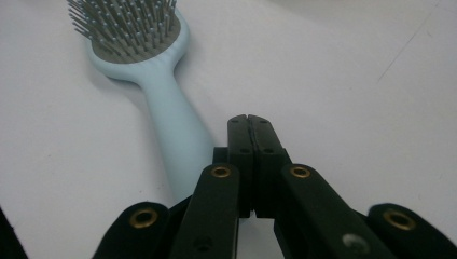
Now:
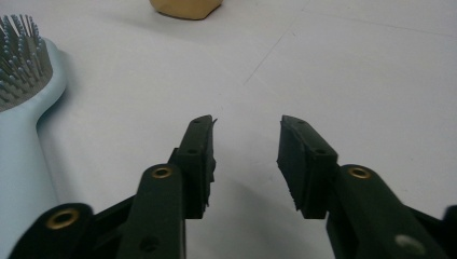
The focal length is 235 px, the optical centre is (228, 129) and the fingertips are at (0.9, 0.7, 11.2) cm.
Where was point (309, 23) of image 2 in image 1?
[447, 23]
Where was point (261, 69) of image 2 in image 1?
[394, 69]
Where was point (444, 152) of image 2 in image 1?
out of view
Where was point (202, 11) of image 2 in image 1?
out of view
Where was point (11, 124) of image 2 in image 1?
[154, 75]
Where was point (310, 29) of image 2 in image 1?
[449, 31]
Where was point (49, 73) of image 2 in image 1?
[179, 29]
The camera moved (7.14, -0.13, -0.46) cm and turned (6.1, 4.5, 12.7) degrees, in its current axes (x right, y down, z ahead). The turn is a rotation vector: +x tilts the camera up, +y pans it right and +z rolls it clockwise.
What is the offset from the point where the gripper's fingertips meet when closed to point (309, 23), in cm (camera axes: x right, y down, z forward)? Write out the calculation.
Match in image 1: (447, 23)
Lens distortion: small
Without the rotation = (447, 23) rotated by (-6.1, -4.5, -12.7) degrees = (383, 19)
Parallax in x = 383 - 309 = 74 px
Pixels from centre = 383 - 228 = 155 px
Depth = (focal length × move right - pixels from centre × move ahead) / parallax = (235 × 7.14 - 155 × (-0.46)) / 74 = (1677.9 - (-71.3)) / 74 = 1749.2 / 74 = 23.6 cm
Right of the camera ≈ 8.3 cm
Down from the camera ≈ -10.7 cm
From the fingertips = (right, down, depth) - fingertips = (8.3, -10.7, 23.6) - (0.9, 0.7, 11.2) = (7.4, -11.4, 12.4) cm
Between the fingers? no
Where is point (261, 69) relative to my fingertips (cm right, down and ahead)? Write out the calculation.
Match in image 1: (394, 69)
Lens distortion: small
Without the rotation = (394, 69) rotated by (-6.1, -4.5, -12.7) degrees = (351, 67)
Parallax in x = 351 - 261 = 90 px
Pixels from centre = 351 - 228 = 123 px
Depth = (focal length × move right - pixels from centre × move ahead) / parallax = (235 × 7.14 - 123 × (-0.46)) / 90 = (1677.9 - (-56.58)) / 90 = 1734.48 / 90 = 19.3 cm
Right of the camera = (x - centre x) × depth / focal length = (261 - 228) × 19.3 / 235 = 2.7 cm
Down from the camera = (y - centre y) × depth / focal length = (69 - 129) × 19.3 / 235 = -4.9 cm
From the fingertips = (right, down, depth) - fingertips = (2.7, -4.9, 19.3) - (0.9, 0.7, 11.2) = (1.8, -5.6, 8.1) cm
Between the fingers? no
